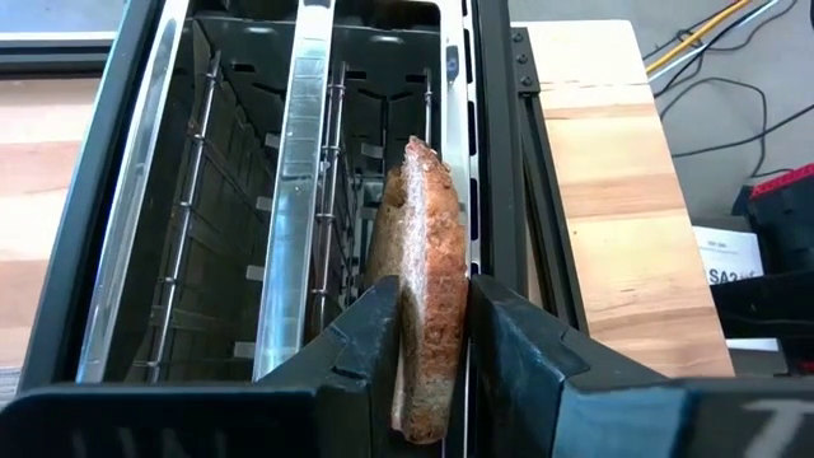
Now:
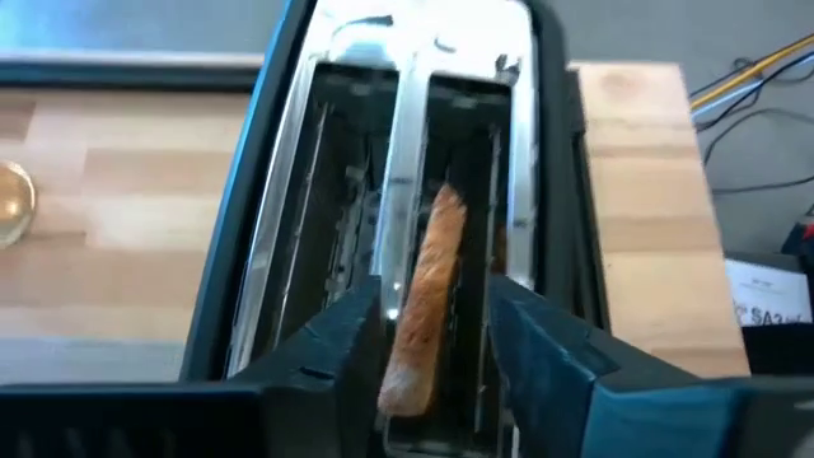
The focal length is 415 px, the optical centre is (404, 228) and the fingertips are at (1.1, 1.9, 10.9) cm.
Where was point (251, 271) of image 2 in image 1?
[105, 267]
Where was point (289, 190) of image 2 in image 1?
[159, 158]
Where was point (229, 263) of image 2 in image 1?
[75, 259]
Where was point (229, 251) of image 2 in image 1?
[77, 246]
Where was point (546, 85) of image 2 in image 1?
[480, 5]
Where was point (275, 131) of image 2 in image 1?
[138, 84]
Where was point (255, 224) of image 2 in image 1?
[111, 206]
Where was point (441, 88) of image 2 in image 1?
[354, 20]
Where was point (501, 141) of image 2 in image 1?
[431, 83]
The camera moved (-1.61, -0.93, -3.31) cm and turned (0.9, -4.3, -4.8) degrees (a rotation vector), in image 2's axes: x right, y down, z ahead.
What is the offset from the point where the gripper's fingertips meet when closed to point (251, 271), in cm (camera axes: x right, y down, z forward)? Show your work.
Match in image 1: (105, 267)
Lens distortion: small
With the camera's turn undone = (105, 267) rotated by (-0.9, 4.3, 4.8) degrees = (147, 249)
Parallax in x = 147 - 251 = -104 px
Pixels from centre = 147 - 404 = -257 px
Depth = (focal length * move right - pixels from centre * move ahead) / parallax = (415 * (-1.61) - (-257) * (-3.31)) / (-104) = (-668.15 - 850.67) / (-104) = -1518.82 / (-104) = 14.6 cm
Right of the camera = (x - centre x) * depth / focal length = (251 - 404) * 14.6 / 415 = -5.4 cm
Down from the camera = (y - centre y) * depth / focal length = (271 - 228) * 14.6 / 415 = 1.5 cm
Offset = (right, down, depth) - fingertips = (-5.4, 1.5, 14.6) - (1.1, 1.9, 10.9) = (-6.5, -0.4, 3.7) cm
Is that point where the fingertips would close? no
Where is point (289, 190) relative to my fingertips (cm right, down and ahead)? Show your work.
Match in image 1: (159, 158)
Lens distortion: small
With the camera's turn undone = (159, 158) rotated by (-0.9, 4.3, 4.8) degrees = (206, 149)
Parallax in x = 206 - 289 = -83 px
Pixels from centre = 206 - 404 = -198 px
Depth = (focal length * move right - pixels from centre * move ahead) / parallax = (415 * (-1.61) - (-198) * (-3.31)) / (-83) = (-668.15 - 655.38) / (-83) = -1323.53 / (-83) = 15.9 cm
Right of the camera = (x - centre x) * depth / focal length = (289 - 404) * 15.9 / 415 = -4.4 cm
Down from the camera = (y - centre y) * depth / focal length = (190 - 228) * 15.9 / 415 = -1.5 cm
Offset = (right, down, depth) - fingertips = (-4.4, -1.5, 15.9) - (1.1, 1.9, 10.9) = (-5.5, -3.4, 5.0) cm
Is that point where the fingertips would close? no
